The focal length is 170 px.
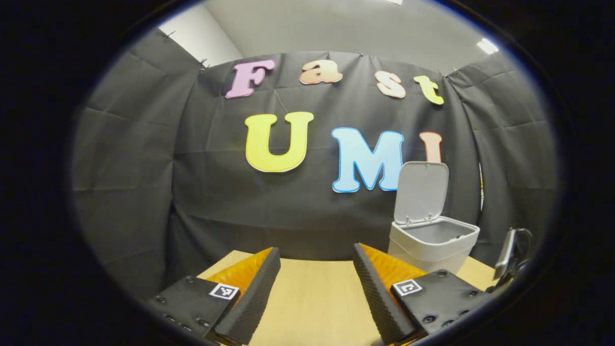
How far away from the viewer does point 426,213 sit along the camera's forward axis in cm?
41.8

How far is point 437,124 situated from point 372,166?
1.768ft

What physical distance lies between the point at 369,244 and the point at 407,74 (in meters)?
1.126

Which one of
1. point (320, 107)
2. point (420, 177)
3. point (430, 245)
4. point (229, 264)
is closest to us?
point (430, 245)

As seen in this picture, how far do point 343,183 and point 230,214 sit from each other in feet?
1.826

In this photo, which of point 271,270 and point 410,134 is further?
point 410,134

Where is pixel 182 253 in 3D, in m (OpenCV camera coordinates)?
(-0.801, 0.573, 0.683)

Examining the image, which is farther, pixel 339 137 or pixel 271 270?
pixel 339 137

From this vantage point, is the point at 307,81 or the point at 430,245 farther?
the point at 307,81

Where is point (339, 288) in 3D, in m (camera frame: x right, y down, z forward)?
(0.115, 0.471, 0.442)

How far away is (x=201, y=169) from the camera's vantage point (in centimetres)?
72.9

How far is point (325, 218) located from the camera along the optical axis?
0.687m

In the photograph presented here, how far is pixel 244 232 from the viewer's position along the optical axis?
0.697 metres

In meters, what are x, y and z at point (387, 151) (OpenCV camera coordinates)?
(0.368, -0.116, 0.687)

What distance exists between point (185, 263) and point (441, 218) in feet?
4.565

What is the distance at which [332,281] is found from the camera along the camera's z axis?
1.599ft

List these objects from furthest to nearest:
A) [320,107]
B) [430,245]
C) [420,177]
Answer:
[320,107] > [420,177] > [430,245]

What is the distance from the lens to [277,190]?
0.704m

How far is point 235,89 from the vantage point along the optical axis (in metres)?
0.769

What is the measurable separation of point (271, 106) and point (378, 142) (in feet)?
1.836

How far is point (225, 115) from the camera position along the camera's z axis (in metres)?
0.752

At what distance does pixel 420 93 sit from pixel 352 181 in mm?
756

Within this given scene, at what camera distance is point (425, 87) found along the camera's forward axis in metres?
0.668
